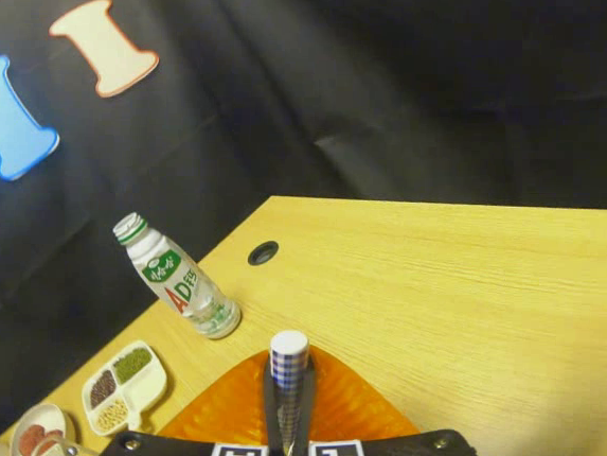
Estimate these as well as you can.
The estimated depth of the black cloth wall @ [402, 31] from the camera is 55 centimetres.
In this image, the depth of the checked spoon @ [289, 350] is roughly 11 centimetres.
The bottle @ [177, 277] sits 36 centimetres from the camera.
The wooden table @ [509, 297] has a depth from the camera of 28 centimetres.
